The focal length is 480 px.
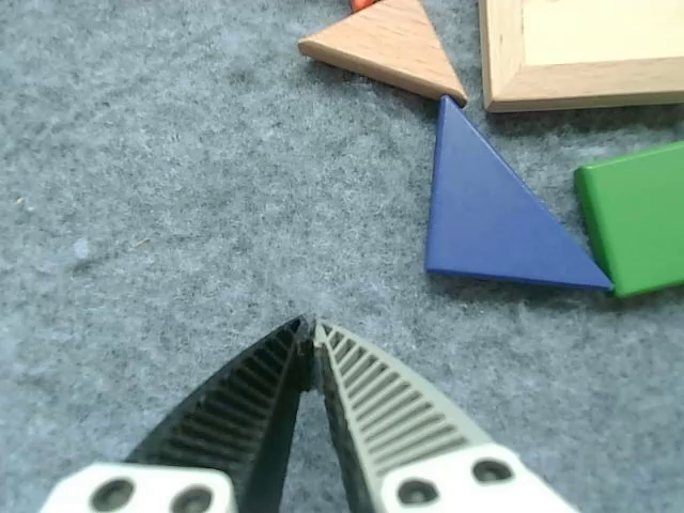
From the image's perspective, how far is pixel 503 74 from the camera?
125 mm

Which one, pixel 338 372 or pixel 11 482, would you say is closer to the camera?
pixel 338 372

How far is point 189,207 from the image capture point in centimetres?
13.7

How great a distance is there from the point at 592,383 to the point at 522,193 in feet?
0.175

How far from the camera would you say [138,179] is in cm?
13.9

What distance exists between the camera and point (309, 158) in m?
0.136

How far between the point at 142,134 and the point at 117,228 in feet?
0.092

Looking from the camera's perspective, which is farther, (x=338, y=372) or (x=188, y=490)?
(x=338, y=372)

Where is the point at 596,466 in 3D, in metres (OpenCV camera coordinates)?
(0.067, 0.055, 0.126)

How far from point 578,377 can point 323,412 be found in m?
0.068

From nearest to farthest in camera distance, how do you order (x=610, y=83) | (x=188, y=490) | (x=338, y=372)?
(x=188, y=490) < (x=338, y=372) < (x=610, y=83)

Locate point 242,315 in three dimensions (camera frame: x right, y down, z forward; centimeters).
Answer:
(-2.8, 1.7, 13.5)

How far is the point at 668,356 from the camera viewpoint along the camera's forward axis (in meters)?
0.127

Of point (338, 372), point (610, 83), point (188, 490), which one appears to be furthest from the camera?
point (610, 83)

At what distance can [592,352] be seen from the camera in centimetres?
12.8

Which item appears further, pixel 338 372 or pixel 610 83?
pixel 610 83

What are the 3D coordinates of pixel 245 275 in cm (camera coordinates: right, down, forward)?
(-2.7, 0.5, 13.5)

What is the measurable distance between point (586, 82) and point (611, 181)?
0.026 meters

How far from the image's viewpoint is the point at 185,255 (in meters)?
0.137

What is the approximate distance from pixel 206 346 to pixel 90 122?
7.3 centimetres

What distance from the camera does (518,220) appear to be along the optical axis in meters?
0.121

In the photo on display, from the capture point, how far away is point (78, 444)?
0.440ft
